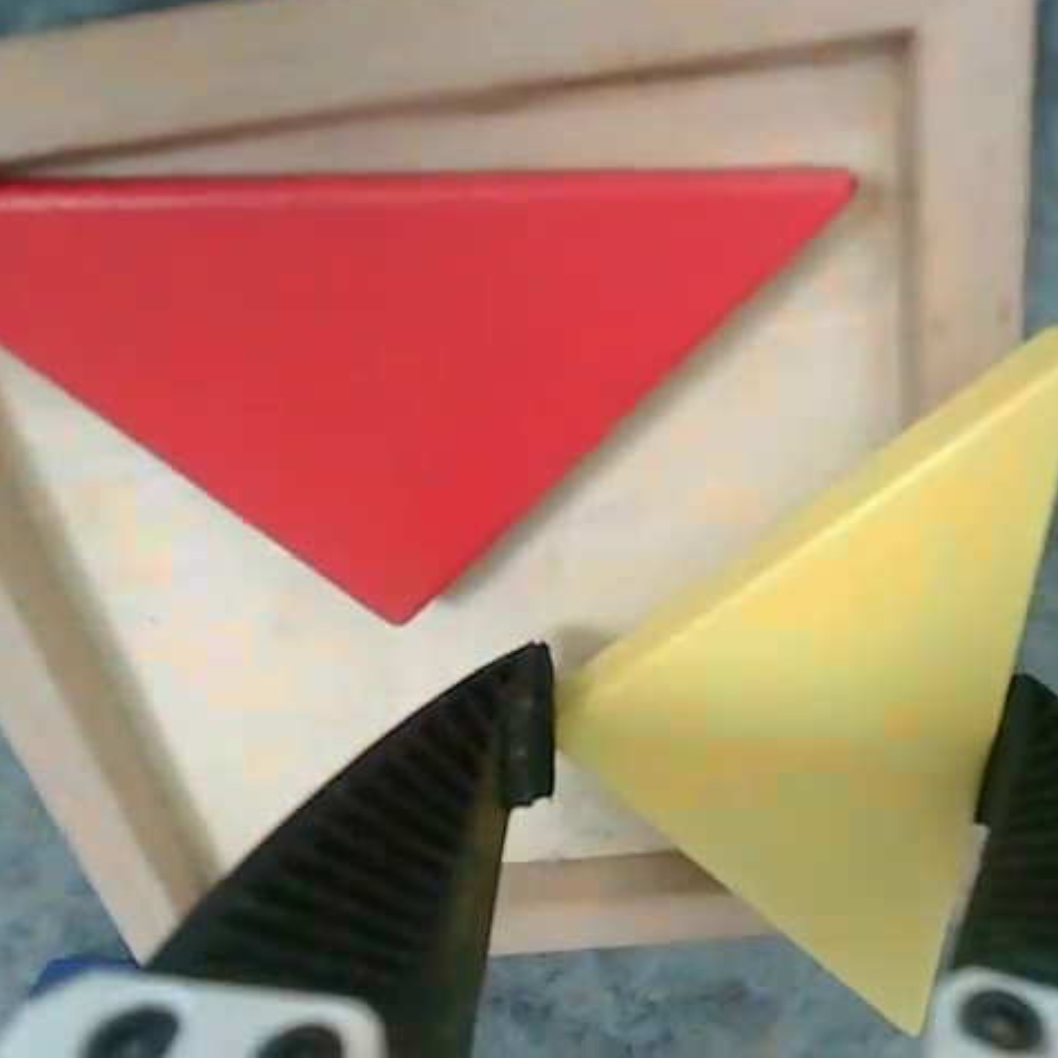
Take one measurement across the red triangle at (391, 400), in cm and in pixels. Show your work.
Real size ≈ 5.5 cm
Opposite edges: (387, 177), (395, 622)
Apparent size = √((395 - 387)² + (622 - 177)²) = 445 px
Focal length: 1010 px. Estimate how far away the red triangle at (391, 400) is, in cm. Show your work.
Depth = focal length × real size / apparent size = 1010 × 5.5 / 445 = 12.5 cm
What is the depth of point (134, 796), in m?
0.148
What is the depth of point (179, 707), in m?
0.146
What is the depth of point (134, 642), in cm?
14.1
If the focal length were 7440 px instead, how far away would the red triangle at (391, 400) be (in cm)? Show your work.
Depth = focal length × real size / apparent size = 7440 × 5.5 / 445 = 92.0 cm
